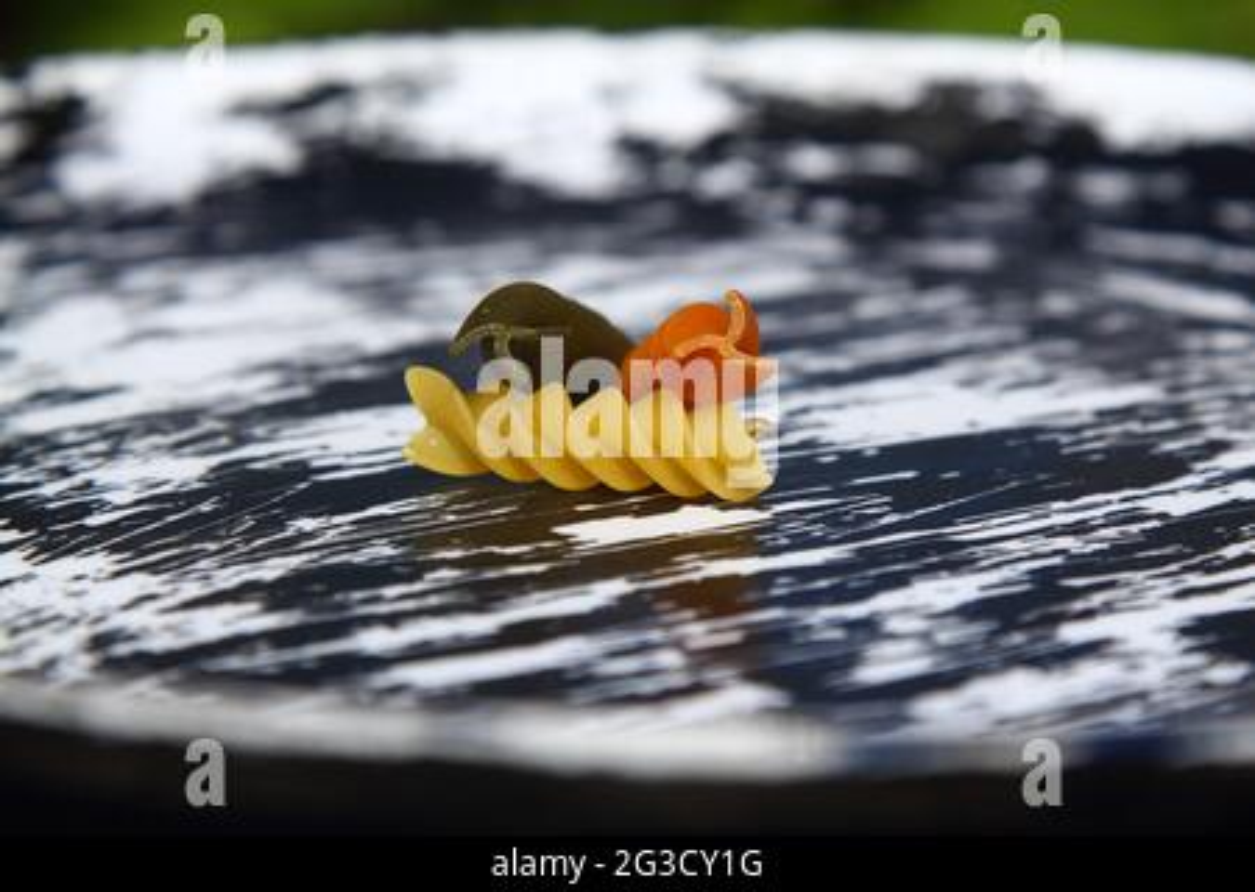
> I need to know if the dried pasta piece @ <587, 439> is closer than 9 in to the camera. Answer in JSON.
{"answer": false}
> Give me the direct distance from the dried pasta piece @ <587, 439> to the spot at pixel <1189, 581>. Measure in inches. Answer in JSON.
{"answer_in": 2.6}
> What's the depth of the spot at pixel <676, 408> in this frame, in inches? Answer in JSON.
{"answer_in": 13.8}
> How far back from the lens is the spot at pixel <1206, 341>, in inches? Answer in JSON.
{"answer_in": 17.1}
